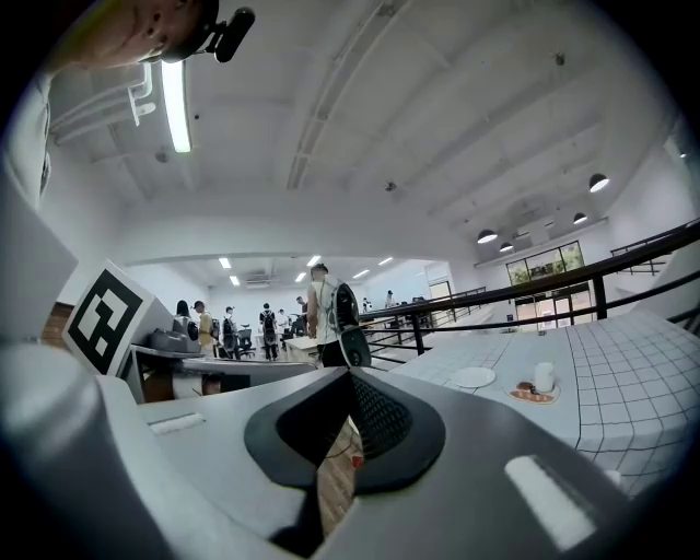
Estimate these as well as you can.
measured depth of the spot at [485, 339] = 0.76 m.
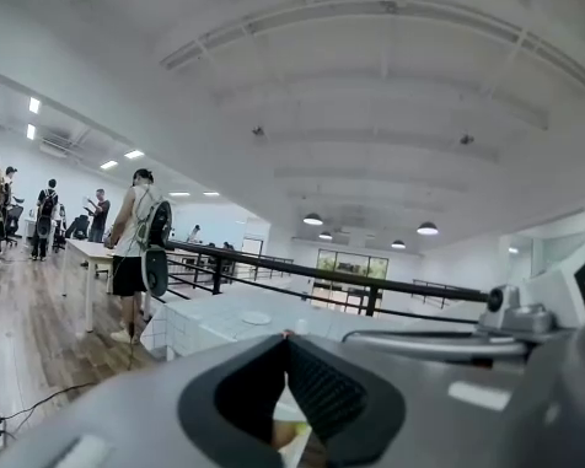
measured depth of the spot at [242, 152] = 3.66 m.
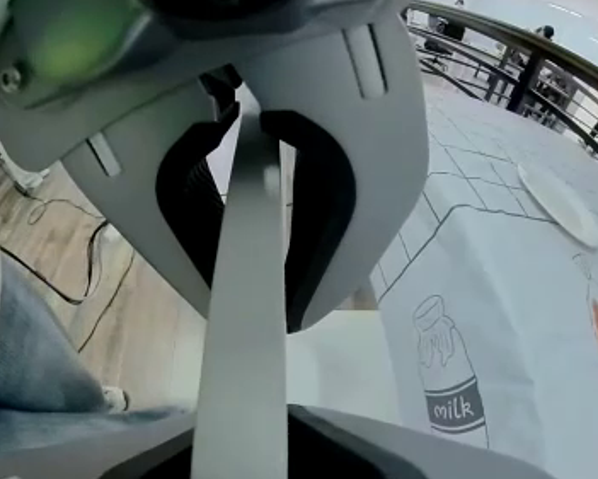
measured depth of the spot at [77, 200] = 1.21 m.
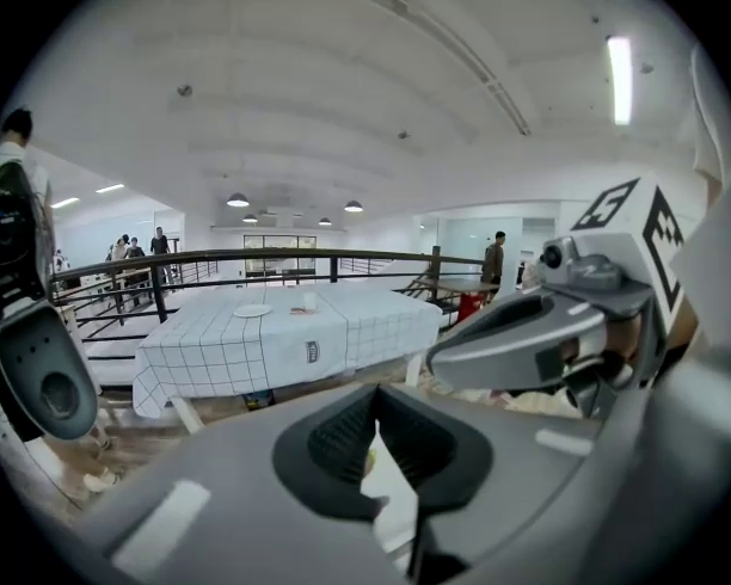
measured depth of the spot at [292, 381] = 0.58 m.
